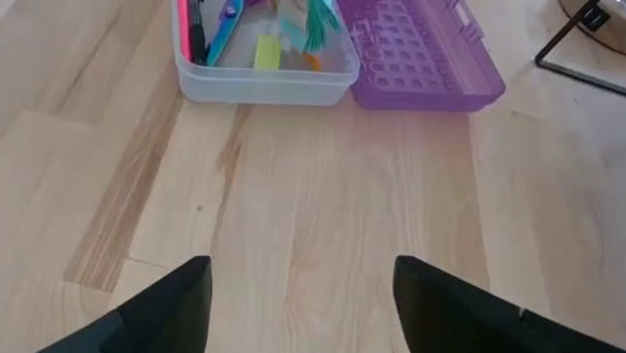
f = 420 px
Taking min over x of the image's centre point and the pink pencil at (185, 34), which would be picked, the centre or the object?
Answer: the object
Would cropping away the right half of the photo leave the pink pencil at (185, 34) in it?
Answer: yes
